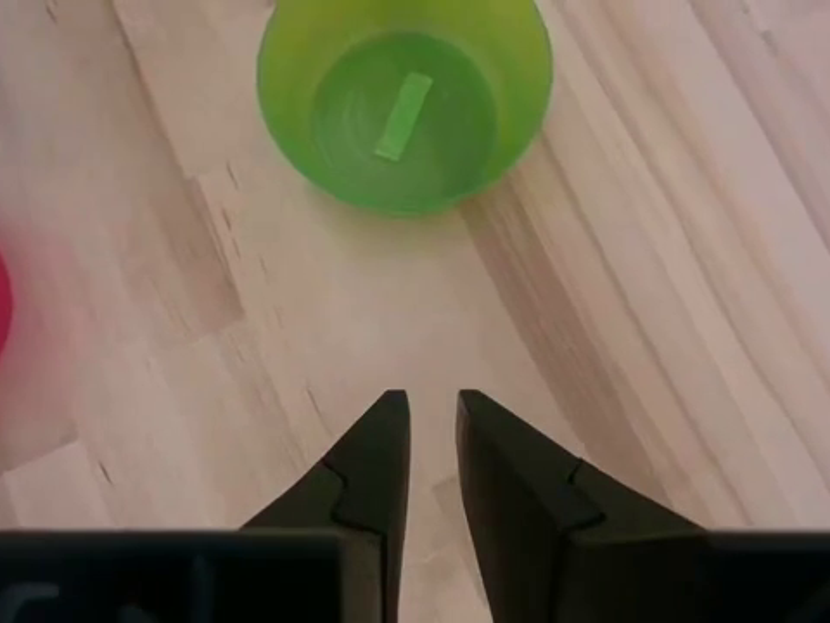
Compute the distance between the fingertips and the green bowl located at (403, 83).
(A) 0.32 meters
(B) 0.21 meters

(B) 0.21 meters

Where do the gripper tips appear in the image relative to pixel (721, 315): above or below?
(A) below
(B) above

(A) below

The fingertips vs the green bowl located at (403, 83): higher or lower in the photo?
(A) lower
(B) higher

(A) lower

